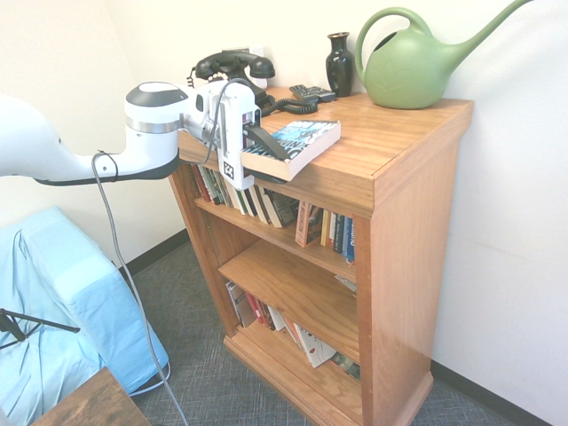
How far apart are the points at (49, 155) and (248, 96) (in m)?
0.310
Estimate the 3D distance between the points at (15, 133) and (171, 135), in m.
0.247
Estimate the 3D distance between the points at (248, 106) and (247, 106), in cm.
0.4
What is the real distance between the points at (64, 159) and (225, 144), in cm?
26.0
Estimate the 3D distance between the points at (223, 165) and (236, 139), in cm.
9.3
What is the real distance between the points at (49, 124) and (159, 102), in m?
0.175
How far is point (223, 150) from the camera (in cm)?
67.2
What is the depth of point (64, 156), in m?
0.532
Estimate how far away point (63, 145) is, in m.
0.531
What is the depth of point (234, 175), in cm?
67.9
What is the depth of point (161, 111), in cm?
61.9
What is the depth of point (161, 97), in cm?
61.8
